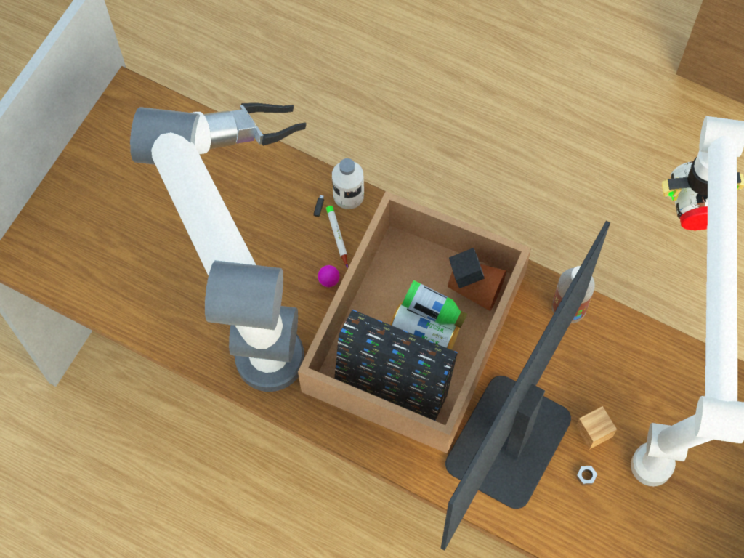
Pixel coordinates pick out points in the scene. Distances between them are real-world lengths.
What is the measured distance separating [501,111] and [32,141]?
4.640 feet

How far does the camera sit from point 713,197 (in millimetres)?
2212

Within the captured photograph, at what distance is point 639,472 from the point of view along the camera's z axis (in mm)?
2569

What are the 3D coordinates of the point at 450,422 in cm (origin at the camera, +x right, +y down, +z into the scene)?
(14.2, 25.8, 252.0)

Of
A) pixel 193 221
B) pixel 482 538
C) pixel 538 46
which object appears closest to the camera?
pixel 193 221

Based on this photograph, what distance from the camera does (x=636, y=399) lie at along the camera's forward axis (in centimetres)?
265.9

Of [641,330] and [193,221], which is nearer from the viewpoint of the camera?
[193,221]

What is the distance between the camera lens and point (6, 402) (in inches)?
134.47

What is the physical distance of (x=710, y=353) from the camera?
204.8 centimetres

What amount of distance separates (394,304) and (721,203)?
75.5 centimetres

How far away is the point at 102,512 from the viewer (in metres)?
3.31

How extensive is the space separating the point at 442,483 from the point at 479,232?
1.568ft

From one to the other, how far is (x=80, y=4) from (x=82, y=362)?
1080 millimetres

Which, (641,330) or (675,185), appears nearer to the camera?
(675,185)

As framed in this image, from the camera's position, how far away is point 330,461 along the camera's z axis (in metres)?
3.35

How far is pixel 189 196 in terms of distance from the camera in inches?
94.07

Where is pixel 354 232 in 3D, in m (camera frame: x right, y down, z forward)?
(-0.036, -0.093, 2.799)
